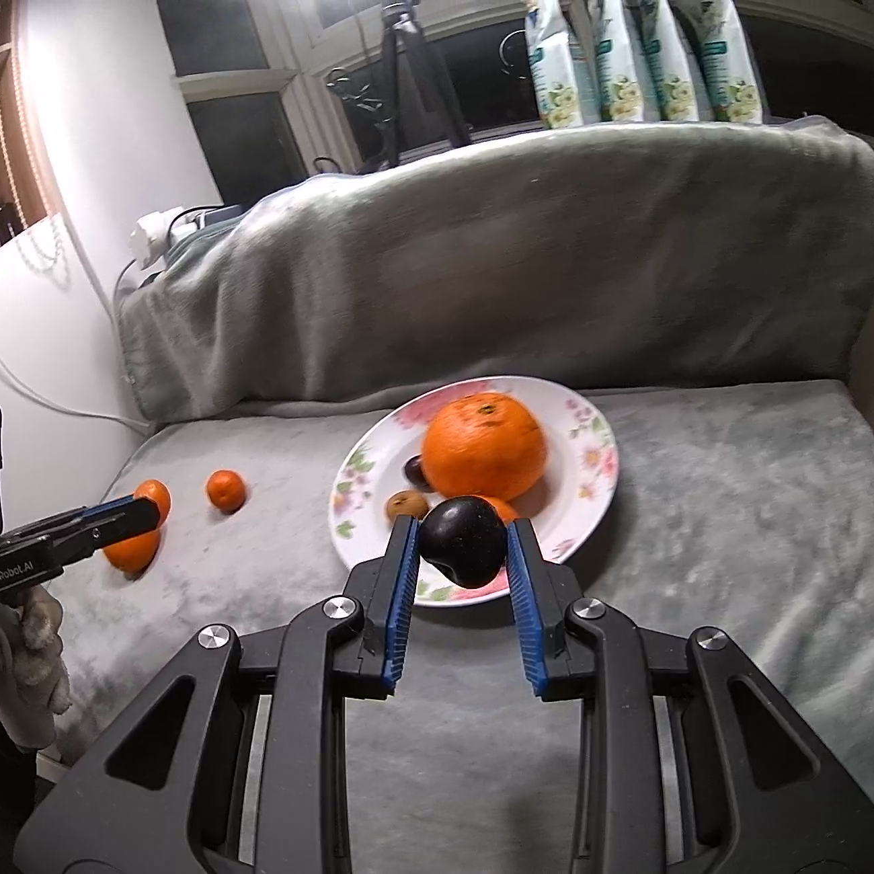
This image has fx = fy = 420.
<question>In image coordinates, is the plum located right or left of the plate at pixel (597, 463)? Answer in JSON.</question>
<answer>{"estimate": "left"}</answer>
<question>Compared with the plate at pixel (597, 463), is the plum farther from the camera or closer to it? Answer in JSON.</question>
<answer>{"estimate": "closer"}</answer>
